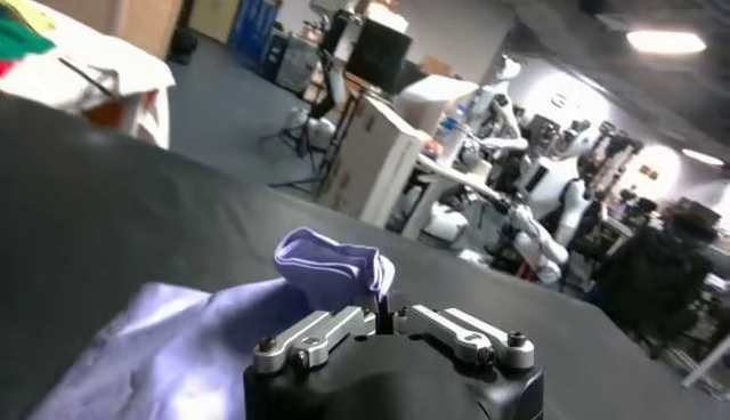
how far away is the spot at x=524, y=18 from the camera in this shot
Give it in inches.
241.5 in.
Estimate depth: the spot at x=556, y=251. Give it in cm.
191.4 cm.
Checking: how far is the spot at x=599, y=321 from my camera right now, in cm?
81.0 cm.
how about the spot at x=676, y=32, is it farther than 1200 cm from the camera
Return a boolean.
False
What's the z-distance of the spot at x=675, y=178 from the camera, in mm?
5678 mm.
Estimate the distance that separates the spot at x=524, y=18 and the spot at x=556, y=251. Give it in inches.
222.3 in.
